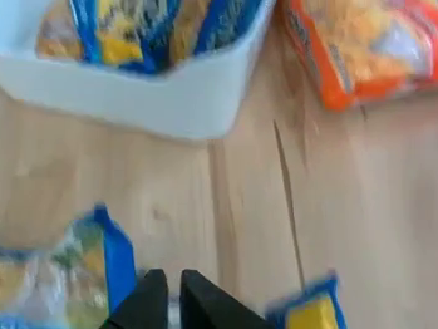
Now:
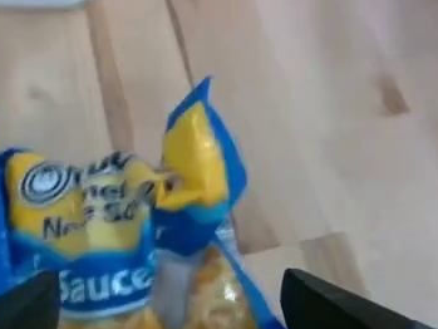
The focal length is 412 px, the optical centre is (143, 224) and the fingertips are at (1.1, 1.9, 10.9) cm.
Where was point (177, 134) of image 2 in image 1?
[305, 316]
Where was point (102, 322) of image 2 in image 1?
out of view
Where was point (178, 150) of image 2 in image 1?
out of view
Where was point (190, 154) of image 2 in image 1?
out of view
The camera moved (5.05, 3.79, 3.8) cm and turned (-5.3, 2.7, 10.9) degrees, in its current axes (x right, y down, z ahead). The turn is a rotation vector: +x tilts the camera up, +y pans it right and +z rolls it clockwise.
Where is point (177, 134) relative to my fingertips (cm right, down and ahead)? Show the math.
Match in image 1: (305, 316)
Lens distortion: small
Without the rotation = (305, 316) rotated by (5.3, -2.7, -10.9) degrees = (292, 246)
Shift in x = 292 - 177 = 115 px
Pixels from centre = 292 - 143 = 149 px
Depth = (focal length * move right - pixels from centre * move ahead) / shift = (412 * 5.05 - 149 * 3.8) / 115 = (2080.6 - 566.2) / 115 = 1514.4 / 115 = 13.2 cm
Right of the camera = (x - centre x) * depth / focal length = (177 - 143) * 13.2 / 412 = 1.1 cm
Down from the camera = (y - centre y) * depth / focal length = (134 - 224) * 13.2 / 412 = -2.9 cm
From the fingertips = (right, down, depth) - fingertips = (1.1, -2.9, 13.2) - (1.1, 1.9, 10.9) = (0.0, -4.8, 2.3) cm
Between the fingers? no
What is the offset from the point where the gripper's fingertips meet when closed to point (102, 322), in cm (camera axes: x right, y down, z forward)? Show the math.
Match in image 1: out of view, so can't triangulate
Estimated depth ≈ 11.6 cm
Right of the camera = (x - centre x) * depth / focal length = (102 - 143) * 11.6 / 412 = -1.2 cm
Down from the camera = (y - centre y) * depth / focal length = (322 - 224) * 11.6 / 412 = 2.8 cm
From the fingertips = (right, down, depth) - fingertips = (-1.2, 2.8, 11.6) - (1.1, 1.9, 10.9) = (-2.3, 0.9, 0.7) cm
Between the fingers? maybe
